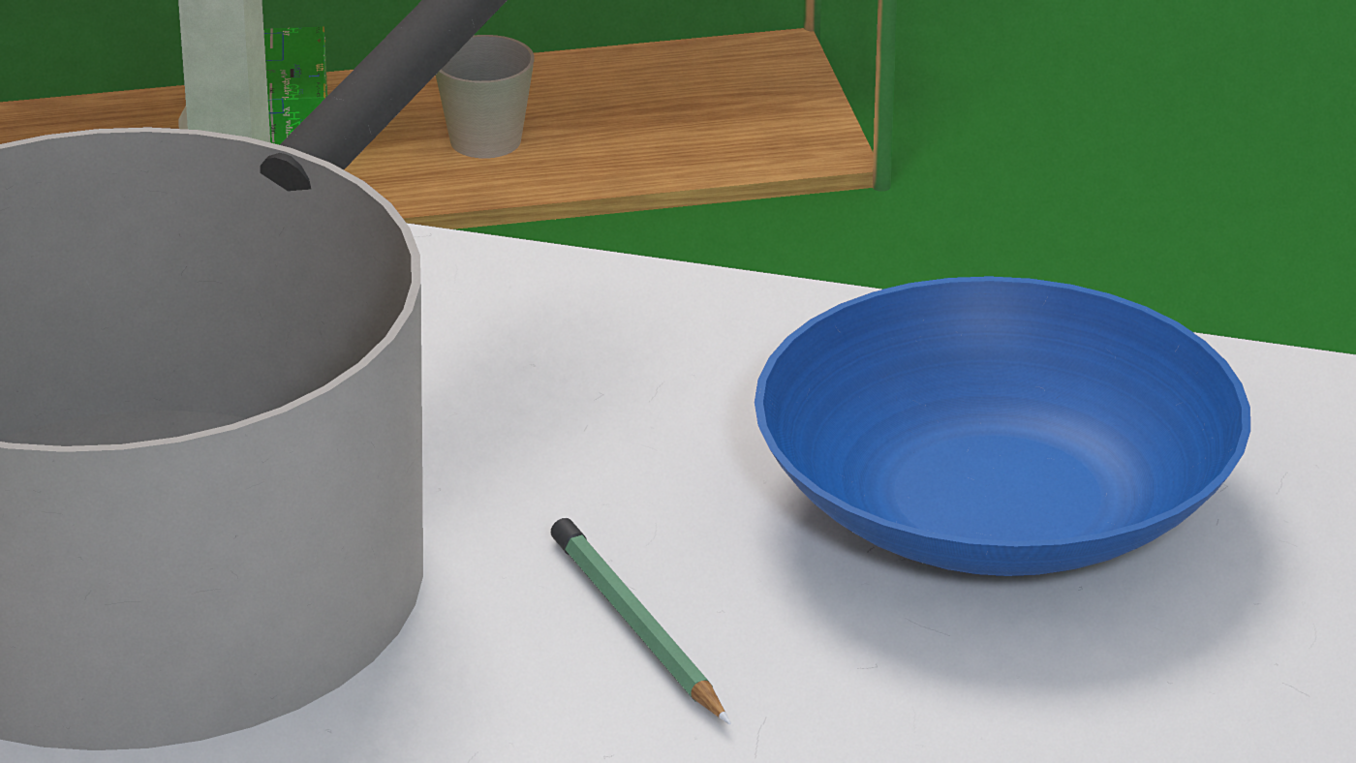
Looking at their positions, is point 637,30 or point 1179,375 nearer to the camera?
point 1179,375

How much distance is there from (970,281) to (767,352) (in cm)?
8.3

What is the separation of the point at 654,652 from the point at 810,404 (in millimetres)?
133

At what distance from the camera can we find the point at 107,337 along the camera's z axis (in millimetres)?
1424

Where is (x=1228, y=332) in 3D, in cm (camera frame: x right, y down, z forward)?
(43.6, -3.9, 322.0)

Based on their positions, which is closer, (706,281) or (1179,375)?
(1179,375)

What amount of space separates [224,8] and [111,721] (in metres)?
1.692

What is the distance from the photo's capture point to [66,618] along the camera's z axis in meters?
1.254

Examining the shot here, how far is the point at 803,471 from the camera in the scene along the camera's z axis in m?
1.377

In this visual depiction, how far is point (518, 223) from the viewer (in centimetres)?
336.3

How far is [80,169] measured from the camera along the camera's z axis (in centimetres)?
138.8

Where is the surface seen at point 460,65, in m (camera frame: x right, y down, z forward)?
(-0.184, -0.267, 3.442)

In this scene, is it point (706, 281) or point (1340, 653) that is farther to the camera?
point (706, 281)

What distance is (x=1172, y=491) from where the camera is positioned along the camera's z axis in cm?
138.2

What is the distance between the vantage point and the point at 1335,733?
129.1 centimetres

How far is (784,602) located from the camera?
4.430 feet

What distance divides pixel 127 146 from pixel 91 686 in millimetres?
211

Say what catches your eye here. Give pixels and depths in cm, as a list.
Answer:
- bowl (1001, 422): 143.4 cm
